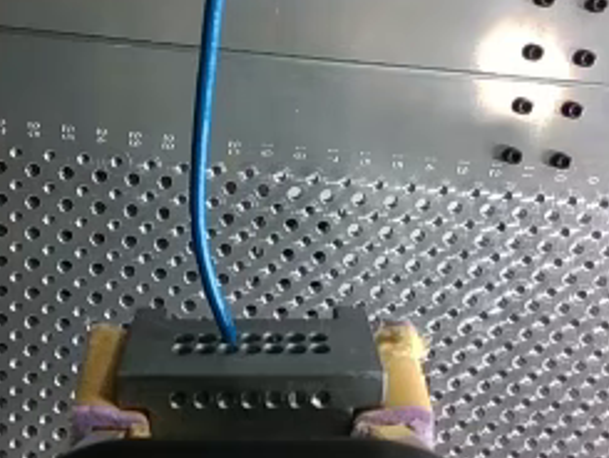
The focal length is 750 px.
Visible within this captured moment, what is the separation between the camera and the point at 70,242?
468 millimetres

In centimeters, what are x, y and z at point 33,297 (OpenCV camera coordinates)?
(-17.7, 4.5, 47.8)

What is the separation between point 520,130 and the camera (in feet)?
1.556

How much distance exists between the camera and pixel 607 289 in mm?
511

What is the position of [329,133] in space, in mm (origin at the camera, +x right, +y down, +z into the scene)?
(15, -59, 464)

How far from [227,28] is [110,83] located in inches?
3.04

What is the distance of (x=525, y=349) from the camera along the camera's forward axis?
519 millimetres

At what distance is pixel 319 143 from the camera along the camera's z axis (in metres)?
0.466

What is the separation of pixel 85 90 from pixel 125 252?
0.104 metres

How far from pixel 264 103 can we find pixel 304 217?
7.7 centimetres

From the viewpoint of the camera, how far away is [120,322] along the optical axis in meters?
0.486

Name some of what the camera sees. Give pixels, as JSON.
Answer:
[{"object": "connector", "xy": [247, 374]}]

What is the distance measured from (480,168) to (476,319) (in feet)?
0.338

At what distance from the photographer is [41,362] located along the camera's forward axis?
0.488 meters

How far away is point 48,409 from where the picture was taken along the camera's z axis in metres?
0.498
